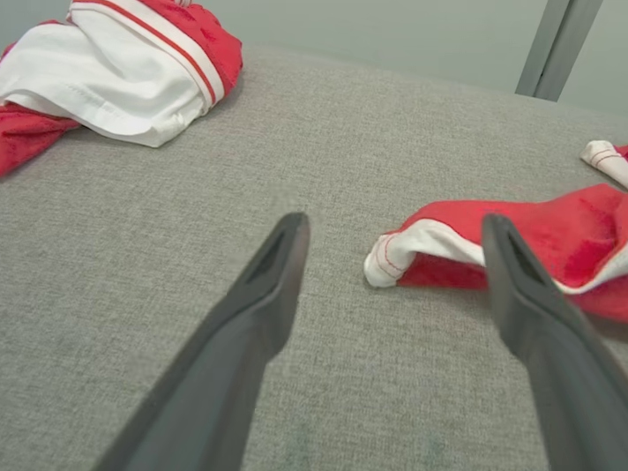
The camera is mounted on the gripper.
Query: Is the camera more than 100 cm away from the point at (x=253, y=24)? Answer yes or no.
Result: No
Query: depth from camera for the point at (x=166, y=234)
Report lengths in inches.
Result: In camera coordinates, the point at (x=166, y=234) has a depth of 8.8 in.
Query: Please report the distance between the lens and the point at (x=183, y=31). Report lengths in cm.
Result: The point at (x=183, y=31) lies at roughly 27.9 cm from the camera.
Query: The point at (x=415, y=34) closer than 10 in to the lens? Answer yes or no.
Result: No
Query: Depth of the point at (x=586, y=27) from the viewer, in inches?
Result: From where the picture was taken, the point at (x=586, y=27) is about 22.2 in away.
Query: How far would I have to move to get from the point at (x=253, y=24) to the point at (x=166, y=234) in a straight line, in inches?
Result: Between the point at (x=253, y=24) and the point at (x=166, y=234), the distance is 22.2 in.
